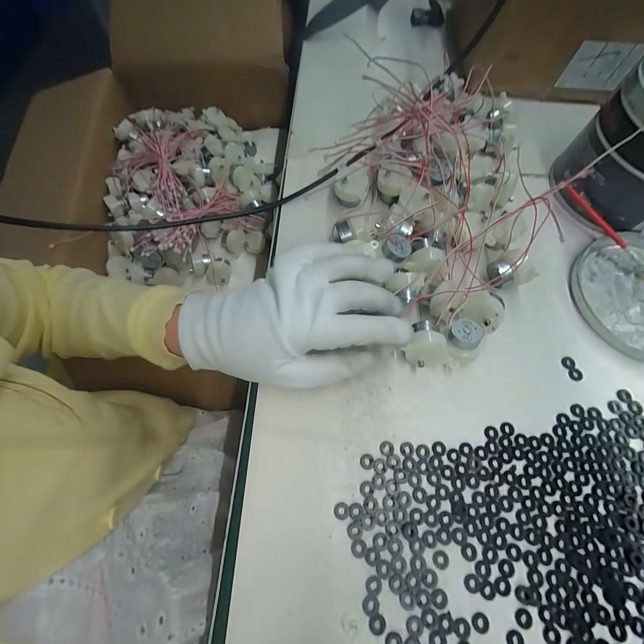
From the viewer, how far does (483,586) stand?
0.207m

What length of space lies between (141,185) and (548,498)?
0.572 m

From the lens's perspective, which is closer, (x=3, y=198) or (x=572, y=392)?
(x=572, y=392)

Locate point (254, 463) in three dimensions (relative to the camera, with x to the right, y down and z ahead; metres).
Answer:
(-0.049, 0.103, 0.230)

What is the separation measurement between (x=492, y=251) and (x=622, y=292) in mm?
121

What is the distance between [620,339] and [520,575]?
0.212 metres

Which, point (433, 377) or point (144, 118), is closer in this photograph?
point (433, 377)

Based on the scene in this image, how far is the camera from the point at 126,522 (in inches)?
8.53

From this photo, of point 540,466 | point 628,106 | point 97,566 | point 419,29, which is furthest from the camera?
point 419,29

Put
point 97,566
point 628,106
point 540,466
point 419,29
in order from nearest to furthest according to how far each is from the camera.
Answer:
point 97,566 → point 540,466 → point 628,106 → point 419,29

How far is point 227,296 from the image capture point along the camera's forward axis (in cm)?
23.7

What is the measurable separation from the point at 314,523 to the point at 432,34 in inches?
25.16

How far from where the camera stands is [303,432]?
239 millimetres

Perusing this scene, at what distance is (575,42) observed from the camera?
1.146 ft

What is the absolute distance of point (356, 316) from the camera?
0.739 feet

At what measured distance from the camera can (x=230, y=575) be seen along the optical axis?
20.4 centimetres

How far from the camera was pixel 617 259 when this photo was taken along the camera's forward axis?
30.9 centimetres

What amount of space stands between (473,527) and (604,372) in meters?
0.173

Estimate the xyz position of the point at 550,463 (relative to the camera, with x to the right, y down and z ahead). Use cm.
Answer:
(17.2, 10.6, 23.7)

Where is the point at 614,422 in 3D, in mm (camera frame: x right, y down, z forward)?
(232, 79, 250)

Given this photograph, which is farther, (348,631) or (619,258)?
(619,258)

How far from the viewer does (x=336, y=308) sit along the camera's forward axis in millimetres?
226

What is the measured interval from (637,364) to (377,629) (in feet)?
0.949
